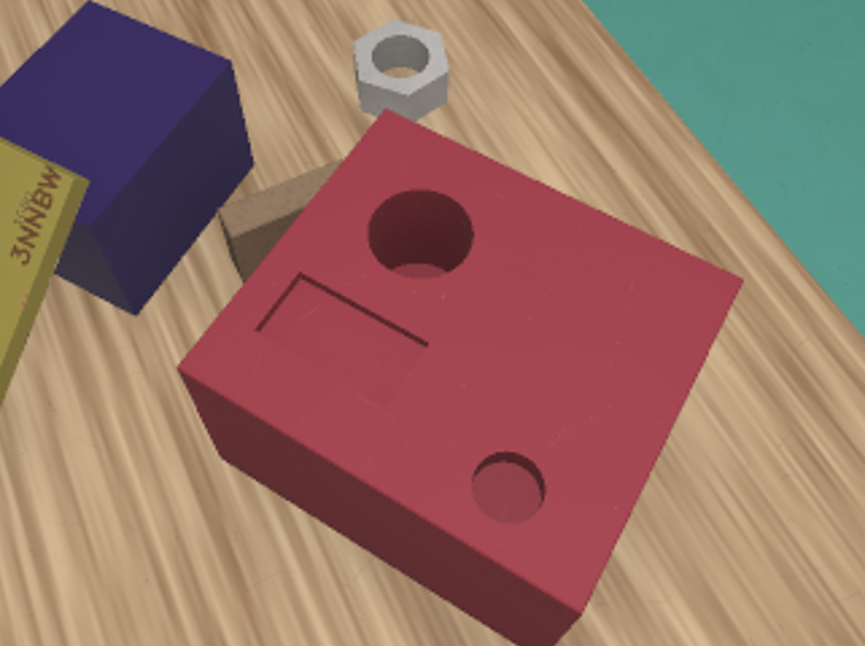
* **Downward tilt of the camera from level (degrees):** 63
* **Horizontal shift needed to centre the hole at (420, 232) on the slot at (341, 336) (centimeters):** 4
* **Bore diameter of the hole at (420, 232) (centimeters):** 3
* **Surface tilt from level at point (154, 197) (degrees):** 90
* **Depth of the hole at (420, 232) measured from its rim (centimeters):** 5
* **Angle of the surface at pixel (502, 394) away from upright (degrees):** 90
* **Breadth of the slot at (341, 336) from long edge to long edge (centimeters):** 2
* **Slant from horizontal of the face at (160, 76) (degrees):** 0
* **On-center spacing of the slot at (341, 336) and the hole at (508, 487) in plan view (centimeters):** 6
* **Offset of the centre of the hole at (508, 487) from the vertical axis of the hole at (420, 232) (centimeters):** 8
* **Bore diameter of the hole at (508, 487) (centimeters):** 2
